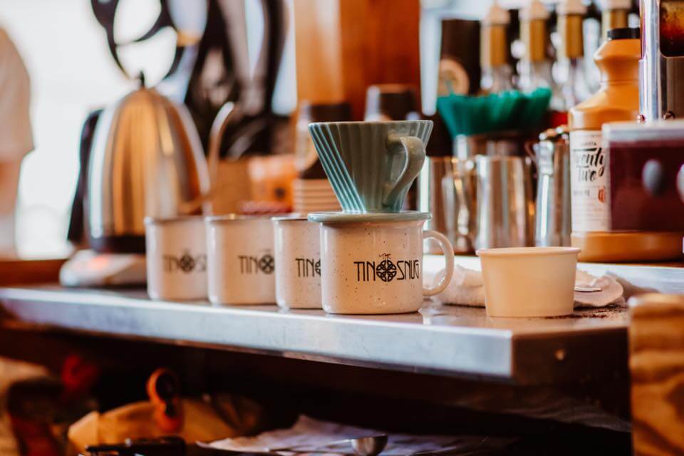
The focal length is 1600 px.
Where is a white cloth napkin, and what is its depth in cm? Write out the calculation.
Location: (475, 288)
Edges: (427, 283), (622, 291)
Size in the image = sqrt((622 - 427)^2 + (291 - 283)^2) = 195 px
Real size: about 17.6 cm
Depth = focal length * real size / size in the image = 1600 * 17.6 / 195 = 144.4 cm
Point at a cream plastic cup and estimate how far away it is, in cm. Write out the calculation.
Location: (529, 281)
Edges: (484, 281), (574, 280)
Size in the image = sqrt((574 - 484)^2 + (281 - 280)^2) = 90 px
Real size: about 7.5 cm
Depth = focal length * real size / size in the image = 1600 * 7.5 / 90 = 133.3 cm
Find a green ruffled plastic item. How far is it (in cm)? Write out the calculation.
Location: (494, 112)
Edges: (441, 115), (548, 107)
Size in the image = sqrt((548 - 441)^2 + (115 - 107)^2) = 107 px
Real size: about 11.0 cm
Depth = focal length * real size / size in the image = 1600 * 11.0 / 107 = 164.5 cm
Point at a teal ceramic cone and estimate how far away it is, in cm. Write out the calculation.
Location: (371, 160)
Edges: (321, 160), (424, 160)
Size in the image = 424 - 321 = 103 px
Real size: about 9.0 cm
Depth = focal length * real size / size in the image = 1600 * 9.0 / 103 = 139.8 cm
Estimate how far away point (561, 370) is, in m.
1.23
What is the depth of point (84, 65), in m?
2.55
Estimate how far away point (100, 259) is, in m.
1.96
